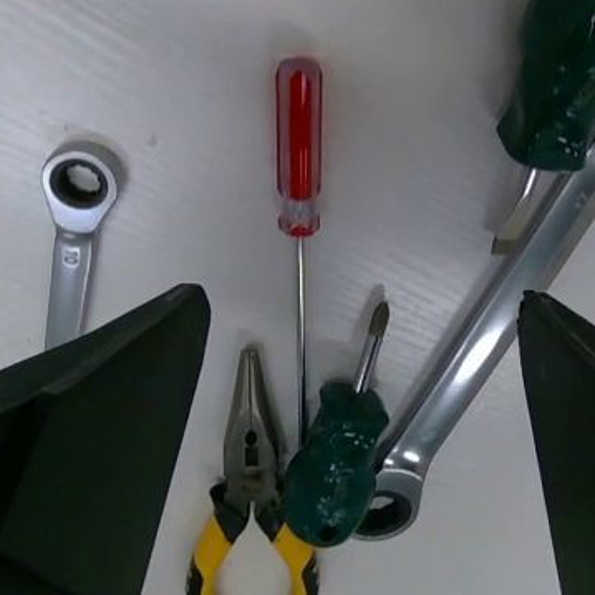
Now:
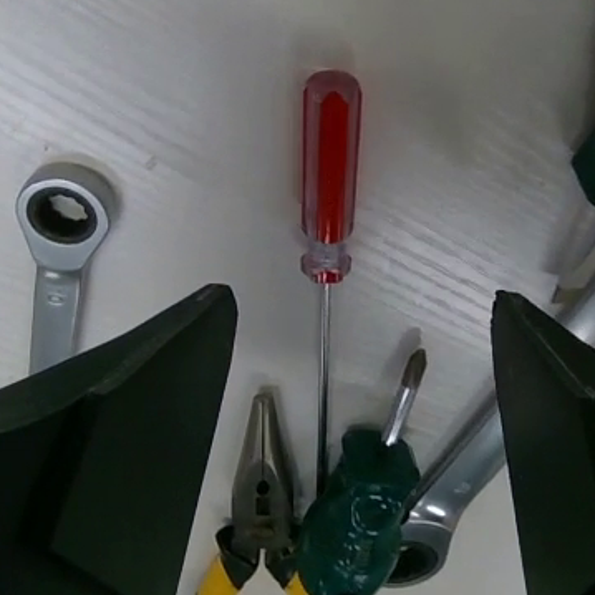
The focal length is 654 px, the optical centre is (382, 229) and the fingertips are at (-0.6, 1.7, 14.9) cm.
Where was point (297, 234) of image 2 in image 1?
[274, 197]
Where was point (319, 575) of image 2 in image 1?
[304, 520]
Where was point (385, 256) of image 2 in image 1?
[349, 215]
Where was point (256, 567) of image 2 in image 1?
[246, 520]
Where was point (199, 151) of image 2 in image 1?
[191, 128]
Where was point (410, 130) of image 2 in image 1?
[363, 105]
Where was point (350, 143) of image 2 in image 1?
[314, 116]
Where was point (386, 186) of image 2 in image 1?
[347, 152]
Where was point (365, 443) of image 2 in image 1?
[340, 393]
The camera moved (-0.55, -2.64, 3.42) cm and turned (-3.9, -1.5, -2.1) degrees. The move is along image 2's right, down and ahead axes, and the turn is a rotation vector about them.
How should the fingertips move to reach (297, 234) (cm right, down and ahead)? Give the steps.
Same point in image 1: (274, 197)
Lens distortion: small
Corrected for the turn = (274, 197) rotated by (3.9, 1.5, 2.1) degrees = (293, 149)
Parallax in y = 149 - 234 = -85 px
Pixels from centre = 149 - 229 = -80 px
Depth = (focal length * move down - pixels from centre * move ahead) / parallax = (654 * (-2.64) - (-80) * 3.42) / (-85) = (-1726.56 - (-273.6)) / (-85) = -1452.96 / (-85) = 17.1 cm
Right of the camera = (x - centre x) * depth / focal length = (297 - 382) * 17.1 / 654 = -2.2 cm
Down from the camera = (y - centre y) * depth / focal length = (234 - 229) * 17.1 / 654 = 0.1 cm
Offset = (right, down, depth) - fingertips = (-2.2, 0.1, 17.1) - (-0.6, 1.7, 14.9) = (-1.6, -1.6, 2.2) cm
If I closed now, would that point be between the fingertips? no
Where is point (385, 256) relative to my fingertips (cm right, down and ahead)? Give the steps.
Same point in image 1: (349, 215)
Lens distortion: small
Corrected for the turn = (349, 215) rotated by (3.9, 1.5, 2.1) degrees = (367, 169)
Parallax in y = 169 - 256 = -87 px
Pixels from centre = 169 - 229 = -60 px
Depth = (focal length * move down - pixels from centre * move ahead) / parallax = (654 * (-2.64) - (-60) * 3.42) / (-87) = (-1726.56 - (-205.2)) / (-87) = -1521.36 / (-87) = 17.5 cm
Right of the camera = (x - centre x) * depth / focal length = (385 - 382) * 17.5 / 654 = 0.1 cm
Down from the camera = (y - centre y) * depth / focal length = (256 - 229) * 17.5 / 654 = 0.7 cm
Offset = (right, down, depth) - fingertips = (0.1, 0.7, 17.5) - (-0.6, 1.7, 14.9) = (0.7, -1.0, 2.6) cm
If I closed now, would that point be between the fingertips? no
